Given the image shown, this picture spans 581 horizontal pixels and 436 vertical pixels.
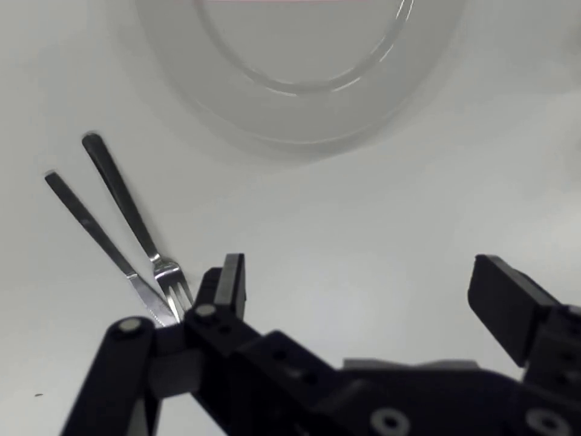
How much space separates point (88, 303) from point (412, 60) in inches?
14.32

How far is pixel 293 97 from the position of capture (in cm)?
34.5

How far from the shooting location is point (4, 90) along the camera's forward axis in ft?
0.981

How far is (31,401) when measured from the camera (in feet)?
1.326

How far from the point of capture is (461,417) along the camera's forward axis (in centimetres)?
7.8

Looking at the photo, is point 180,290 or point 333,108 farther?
point 180,290

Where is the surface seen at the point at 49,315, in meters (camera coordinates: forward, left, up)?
(0.374, 0.223, -0.090)

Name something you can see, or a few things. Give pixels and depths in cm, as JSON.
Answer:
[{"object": "knife", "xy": [89, 224], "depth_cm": 35.1}, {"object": "white plate", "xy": [310, 51], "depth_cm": 33.6}, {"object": "fork", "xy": [122, 196], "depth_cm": 34.8}]

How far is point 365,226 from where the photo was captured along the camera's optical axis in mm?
419

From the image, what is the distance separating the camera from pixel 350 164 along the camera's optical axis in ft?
1.269

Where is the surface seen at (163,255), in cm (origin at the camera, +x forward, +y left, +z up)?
(37.9, 11.7, -3.4)

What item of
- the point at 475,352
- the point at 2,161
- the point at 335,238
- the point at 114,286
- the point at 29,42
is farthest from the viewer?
the point at 475,352

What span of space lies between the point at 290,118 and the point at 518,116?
0.773 feet

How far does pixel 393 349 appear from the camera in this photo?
0.492m

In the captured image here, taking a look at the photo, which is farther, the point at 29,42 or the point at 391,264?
the point at 391,264

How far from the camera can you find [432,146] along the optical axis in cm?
40.3

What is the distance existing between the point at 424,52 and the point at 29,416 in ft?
1.687

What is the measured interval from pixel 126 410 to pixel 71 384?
0.401 metres
